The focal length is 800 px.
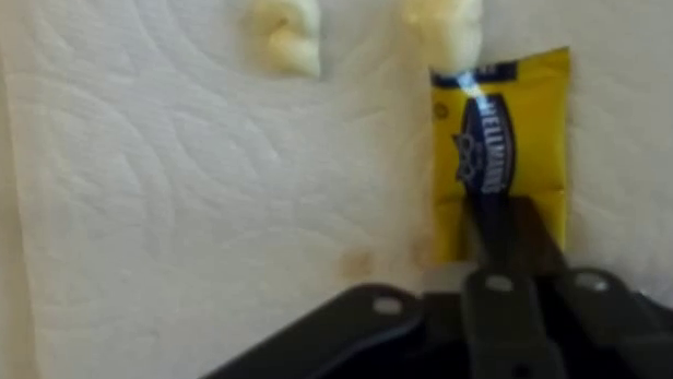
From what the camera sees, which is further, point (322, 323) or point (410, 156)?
point (410, 156)

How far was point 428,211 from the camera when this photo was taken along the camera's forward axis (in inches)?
6.83

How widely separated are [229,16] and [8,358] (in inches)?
4.00

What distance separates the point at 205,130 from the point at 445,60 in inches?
2.05

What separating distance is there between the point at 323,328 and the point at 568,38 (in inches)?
3.10

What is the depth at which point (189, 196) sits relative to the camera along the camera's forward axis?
6.89 inches

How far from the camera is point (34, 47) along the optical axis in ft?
0.542

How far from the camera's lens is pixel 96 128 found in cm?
17.0

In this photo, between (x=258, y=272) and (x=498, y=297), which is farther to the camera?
(x=258, y=272)

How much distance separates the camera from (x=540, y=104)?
0.520 feet

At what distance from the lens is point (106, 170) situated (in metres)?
0.174

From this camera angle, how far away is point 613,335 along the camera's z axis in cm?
11.0

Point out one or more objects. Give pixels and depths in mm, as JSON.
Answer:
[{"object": "yellow snack", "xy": [536, 133], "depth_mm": 160}]

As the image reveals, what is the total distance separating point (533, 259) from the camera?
0.137 metres

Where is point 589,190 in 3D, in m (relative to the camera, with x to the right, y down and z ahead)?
(0.053, 0.000, 0.167)

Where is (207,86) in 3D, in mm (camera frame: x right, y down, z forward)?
(-27, -21, 166)

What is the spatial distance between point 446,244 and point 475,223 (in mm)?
21

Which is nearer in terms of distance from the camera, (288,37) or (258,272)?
(288,37)
